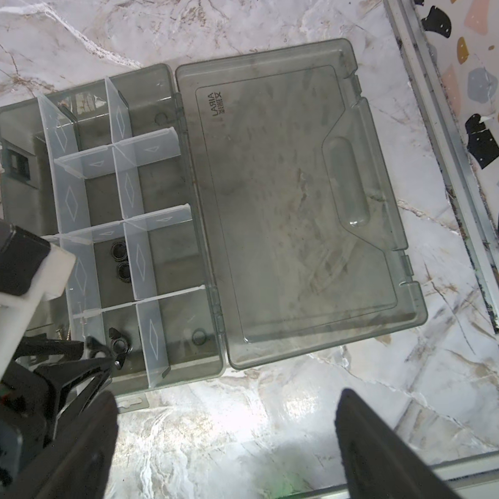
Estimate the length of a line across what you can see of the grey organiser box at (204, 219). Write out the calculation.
Real size ~ 30.6 cm
Endpoints: (167, 66), (240, 368)
Apparent size = sqrt((240 - 167)**2 + (368 - 66)**2) = 311 px
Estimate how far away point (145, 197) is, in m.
0.333
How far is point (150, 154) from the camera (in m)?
0.312
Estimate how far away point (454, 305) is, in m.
0.290
